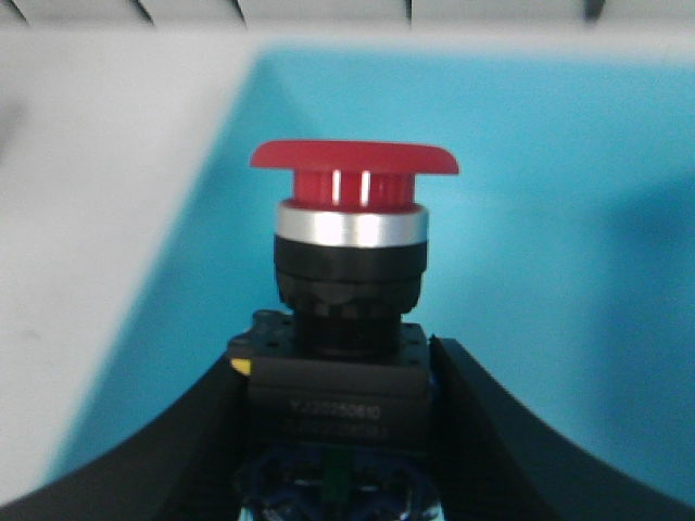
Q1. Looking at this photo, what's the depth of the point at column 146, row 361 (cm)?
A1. Roughly 18.3 centimetres.

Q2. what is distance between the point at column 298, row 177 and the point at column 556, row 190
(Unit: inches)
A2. Roughly 8.5 inches.

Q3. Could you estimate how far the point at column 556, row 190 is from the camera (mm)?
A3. Roughly 280 millimetres.

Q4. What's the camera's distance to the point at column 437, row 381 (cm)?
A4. Roughly 10.3 centimetres.

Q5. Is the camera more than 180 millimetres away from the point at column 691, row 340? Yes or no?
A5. Yes.

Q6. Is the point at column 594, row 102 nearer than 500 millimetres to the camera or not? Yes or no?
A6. Yes.

